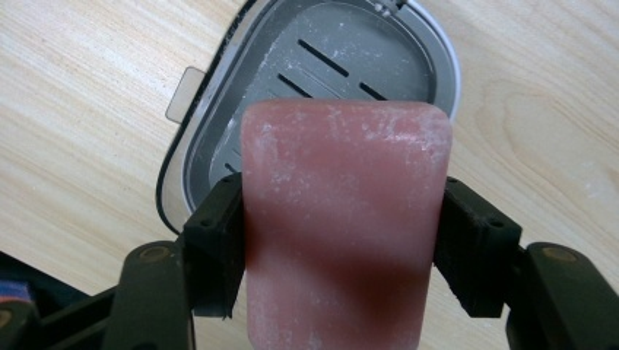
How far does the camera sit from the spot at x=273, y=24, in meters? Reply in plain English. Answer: Somewhere near 0.127 m.
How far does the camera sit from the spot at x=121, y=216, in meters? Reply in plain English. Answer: Somewhere near 0.201 m.
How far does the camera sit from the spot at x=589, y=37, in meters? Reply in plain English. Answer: Somewhere near 0.145 m.
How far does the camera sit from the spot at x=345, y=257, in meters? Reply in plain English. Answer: Somewhere near 0.080 m.
